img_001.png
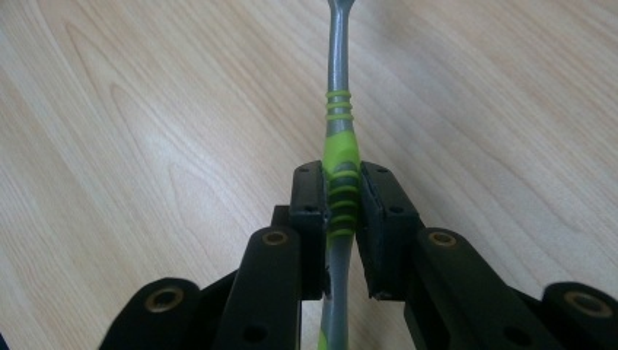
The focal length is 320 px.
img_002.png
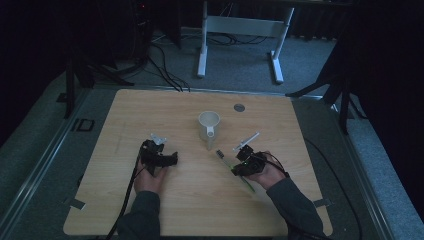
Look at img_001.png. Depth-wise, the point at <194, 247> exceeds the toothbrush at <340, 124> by 0.058 m.
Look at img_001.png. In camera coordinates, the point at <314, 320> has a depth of 0.142 m.
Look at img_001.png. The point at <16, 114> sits 0.181 m from the camera.
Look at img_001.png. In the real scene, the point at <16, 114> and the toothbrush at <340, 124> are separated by 0.196 m, point to point.
